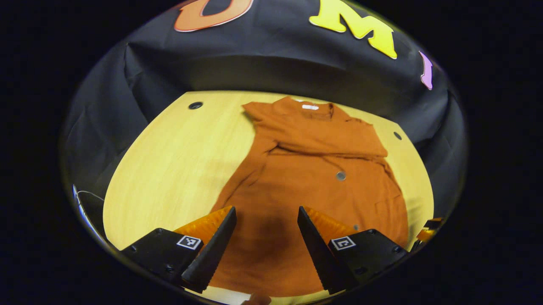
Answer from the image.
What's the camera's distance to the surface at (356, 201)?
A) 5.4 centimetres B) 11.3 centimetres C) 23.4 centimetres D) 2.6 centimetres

C)

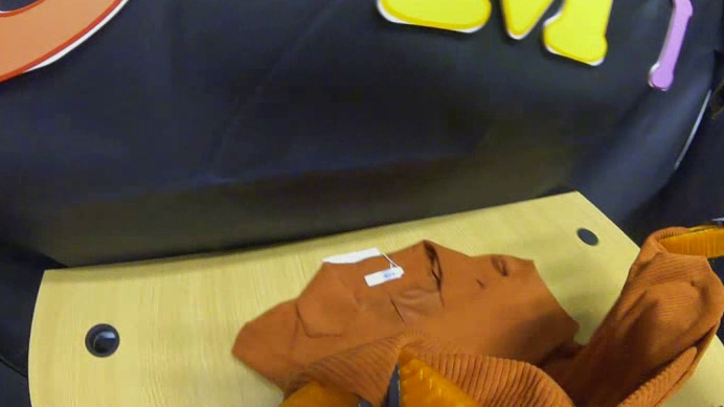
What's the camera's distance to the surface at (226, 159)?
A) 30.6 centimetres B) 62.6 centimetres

A)

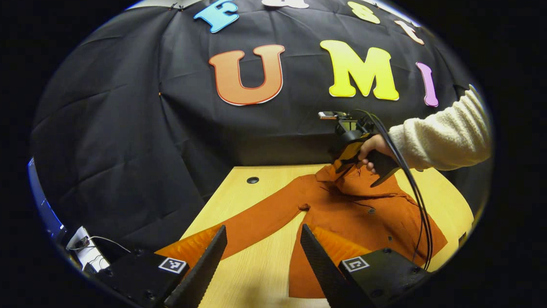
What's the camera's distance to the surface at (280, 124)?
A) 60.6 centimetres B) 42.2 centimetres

A)

